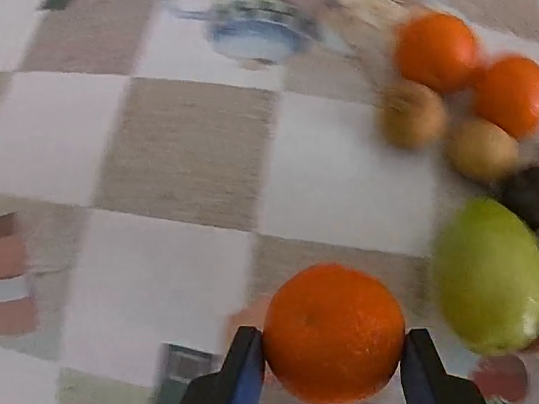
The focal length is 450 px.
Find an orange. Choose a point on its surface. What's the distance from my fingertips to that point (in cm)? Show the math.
Where the fingertips would meet: at (326, 337), depth ≈ 13.1 cm
Orange: at (333, 331), depth ≈ 10.7 cm
Forward = object depth − fingertip depth = 10.7 − 13.1 = -2.4 cm
Right of the fingertips ≈ 0.2 cm
Down from the fingertips ≈ -0.8 cm
Straight-line distance = √(forward² + right² + down²) = √((-2.4)² + 0.2² + (-0.8)²) = 2.5 cm
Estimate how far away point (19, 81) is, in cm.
16.6
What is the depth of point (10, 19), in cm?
17.5
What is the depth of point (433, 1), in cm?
20.2
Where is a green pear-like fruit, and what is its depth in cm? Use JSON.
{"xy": [491, 272], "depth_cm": 13.2}
